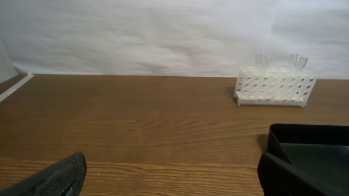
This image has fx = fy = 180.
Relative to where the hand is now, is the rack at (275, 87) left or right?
right
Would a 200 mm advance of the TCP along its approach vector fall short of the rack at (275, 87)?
yes
